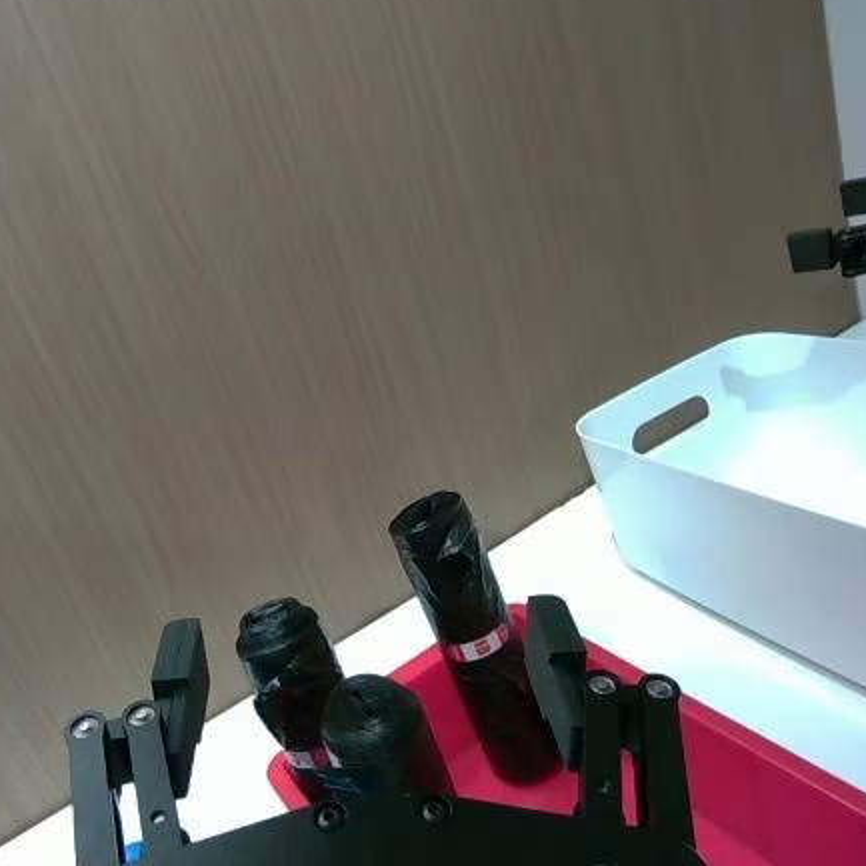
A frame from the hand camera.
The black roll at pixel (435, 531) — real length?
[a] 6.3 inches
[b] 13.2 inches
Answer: a
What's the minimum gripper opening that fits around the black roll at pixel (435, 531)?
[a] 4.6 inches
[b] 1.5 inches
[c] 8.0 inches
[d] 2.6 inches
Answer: b
